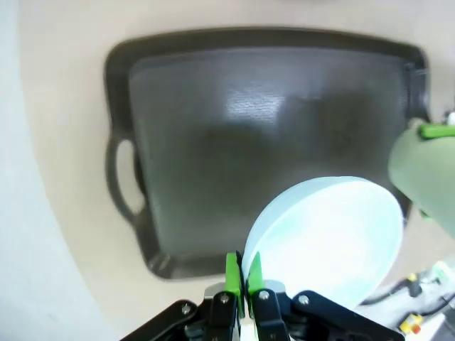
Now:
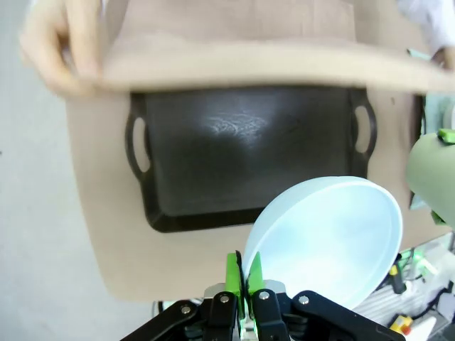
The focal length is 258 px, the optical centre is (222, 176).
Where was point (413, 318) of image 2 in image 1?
[423, 315]
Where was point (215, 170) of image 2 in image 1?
[235, 206]
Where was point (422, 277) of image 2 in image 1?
[438, 280]
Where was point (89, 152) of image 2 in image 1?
[62, 190]
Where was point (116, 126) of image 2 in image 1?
[92, 155]
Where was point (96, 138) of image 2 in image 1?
[67, 171]
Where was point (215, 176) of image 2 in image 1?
[234, 213]
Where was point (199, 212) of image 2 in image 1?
[213, 254]
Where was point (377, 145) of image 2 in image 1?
hidden
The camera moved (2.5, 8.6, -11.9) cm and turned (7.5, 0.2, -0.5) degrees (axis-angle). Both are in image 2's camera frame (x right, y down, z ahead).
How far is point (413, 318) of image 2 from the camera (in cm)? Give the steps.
In image 1: (423, 315)
Lens distortion: too large to triangulate
Depth by eye ≈ 82.4 cm
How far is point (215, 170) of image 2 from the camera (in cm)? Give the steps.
In image 1: (235, 206)
Lens distortion: small
Corrected for the turn = (235, 206) rotated by (-7.5, -0.2, 0.5) degrees = (234, 241)
Parallax in y = 241 − 170 = 71 px
Pixels from centre = 241 − 176 = 65 px
Depth = (focal length × move down − pixels from centre × move ahead) ÷ parallax = (258 × 8.6 − 65 × (-11.9)) ÷ 71 = (2218.8 − (-773.5)) ÷ 71 = 2992.3 ÷ 71 = 42.1 cm
